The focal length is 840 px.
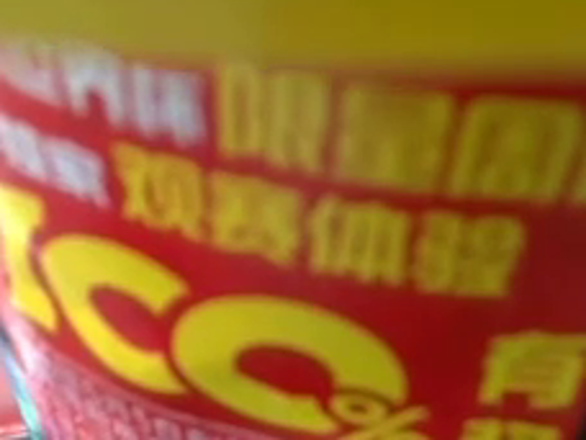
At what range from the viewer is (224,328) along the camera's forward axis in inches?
1.70

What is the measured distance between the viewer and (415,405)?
1.72 inches

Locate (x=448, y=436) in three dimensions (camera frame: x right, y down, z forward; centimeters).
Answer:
(0.8, 1.2, 4.4)

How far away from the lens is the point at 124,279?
0.141 ft

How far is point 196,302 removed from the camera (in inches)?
1.68

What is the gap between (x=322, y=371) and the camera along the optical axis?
43 millimetres

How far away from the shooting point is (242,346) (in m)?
0.044

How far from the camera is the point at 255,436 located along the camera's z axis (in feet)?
0.157

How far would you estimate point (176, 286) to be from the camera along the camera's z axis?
0.042 metres

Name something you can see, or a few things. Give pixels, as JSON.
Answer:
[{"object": "red can", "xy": [343, 333]}]
